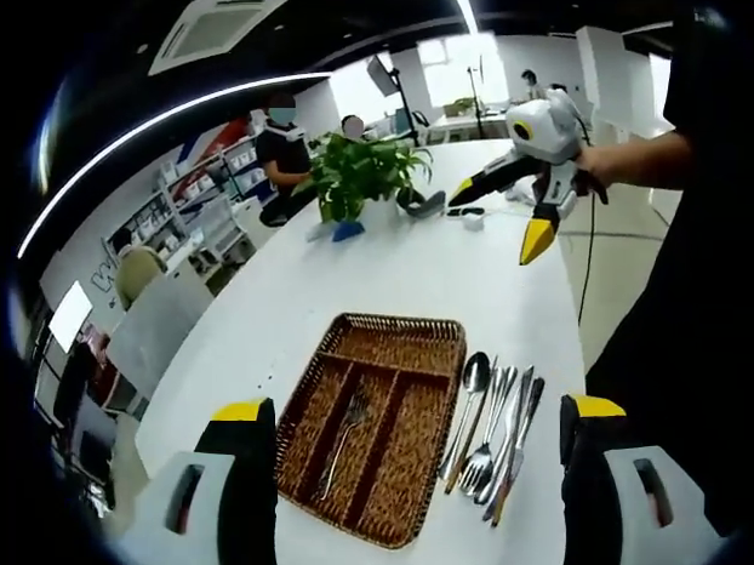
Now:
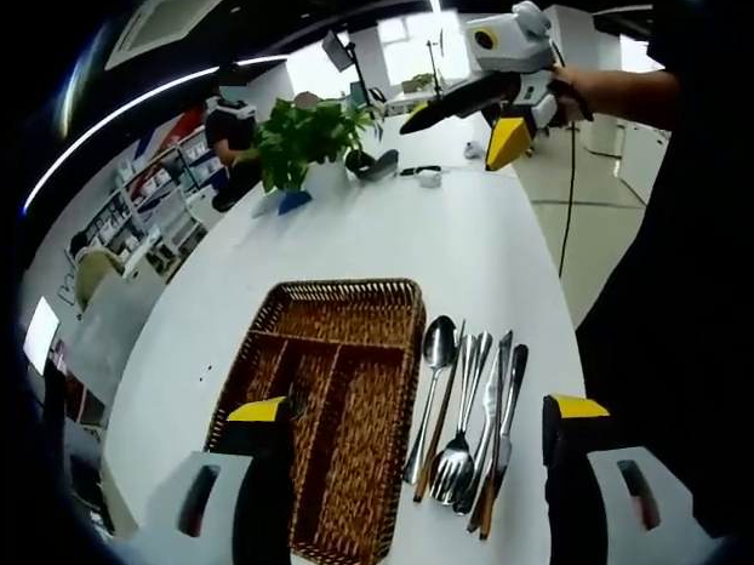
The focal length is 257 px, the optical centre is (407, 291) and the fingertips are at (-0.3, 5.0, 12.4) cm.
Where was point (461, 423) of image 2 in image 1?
[487, 435]
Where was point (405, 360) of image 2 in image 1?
[450, 386]
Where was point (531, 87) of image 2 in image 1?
[558, 182]
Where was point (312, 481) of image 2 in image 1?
[367, 474]
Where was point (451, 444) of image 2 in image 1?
[478, 450]
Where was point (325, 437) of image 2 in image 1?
[380, 440]
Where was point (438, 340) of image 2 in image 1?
[475, 371]
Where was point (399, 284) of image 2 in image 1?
[447, 324]
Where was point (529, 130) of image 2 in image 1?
[553, 228]
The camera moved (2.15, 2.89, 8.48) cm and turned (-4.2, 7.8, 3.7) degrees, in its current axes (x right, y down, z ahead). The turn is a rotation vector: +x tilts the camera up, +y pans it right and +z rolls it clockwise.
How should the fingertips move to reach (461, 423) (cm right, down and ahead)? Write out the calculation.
In image 1: (487, 435)
Lens distortion: too large to triangulate
Depth ≈ 24.7 cm
Right of the camera ≈ 5.8 cm
Down from the camera ≈ 14.2 cm
From the fingertips = (right, down, depth) - fingertips = (5.8, 14.2, 24.7) - (-0.3, 5.0, 12.4) = (6.1, 9.2, 12.3) cm
If I closed now, would that point be between the fingertips? no
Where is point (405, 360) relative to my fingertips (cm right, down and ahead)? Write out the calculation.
In image 1: (450, 386)
Lens distortion: too large to triangulate
Depth ≈ 25.5 cm
Right of the camera ≈ -0.2 cm
Down from the camera ≈ 7.0 cm
From the fingertips = (right, down, depth) - fingertips = (-0.2, 7.0, 25.5) - (-0.3, 5.0, 12.4) = (0.1, 2.0, 13.1) cm
If I closed now, would that point be between the fingertips? no
